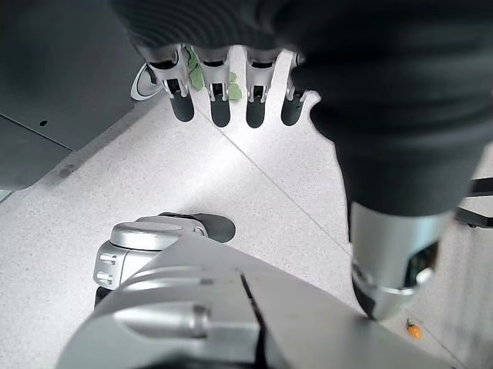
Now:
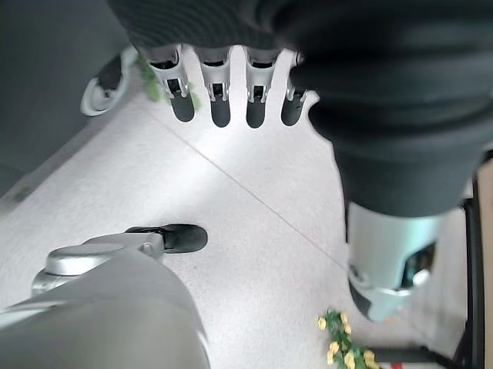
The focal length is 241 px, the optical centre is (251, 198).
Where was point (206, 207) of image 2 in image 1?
[236, 199]
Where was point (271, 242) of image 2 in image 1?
[298, 241]
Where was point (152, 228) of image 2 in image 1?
[183, 215]
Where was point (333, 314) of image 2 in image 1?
hidden
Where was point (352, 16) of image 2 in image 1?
on the gripper
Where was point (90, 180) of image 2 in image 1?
[129, 163]
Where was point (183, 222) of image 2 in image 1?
[213, 213]
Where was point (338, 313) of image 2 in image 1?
hidden
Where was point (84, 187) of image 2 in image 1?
[123, 170]
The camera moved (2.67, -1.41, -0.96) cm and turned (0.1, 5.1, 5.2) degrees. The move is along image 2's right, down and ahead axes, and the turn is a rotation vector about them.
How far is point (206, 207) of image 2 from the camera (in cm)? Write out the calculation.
Same point in image 1: (236, 199)
Lens distortion: small
Corrected for the turn = (236, 199) rotated by (-0.1, -5.1, -5.2) degrees = (214, 202)
Disparity in x = 214 - 206 = 8 px, too small to triangulate
Depth by eye ≈ 69.9 cm
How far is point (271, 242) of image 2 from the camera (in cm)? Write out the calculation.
Same point in image 1: (298, 241)
Lens distortion: small
Corrected for the turn = (298, 241) rotated by (-0.1, -5.1, -5.2) degrees = (280, 237)
Disparity in x = 280 - 271 = 9 px, too small to triangulate
Depth by eye ≈ 72.5 cm
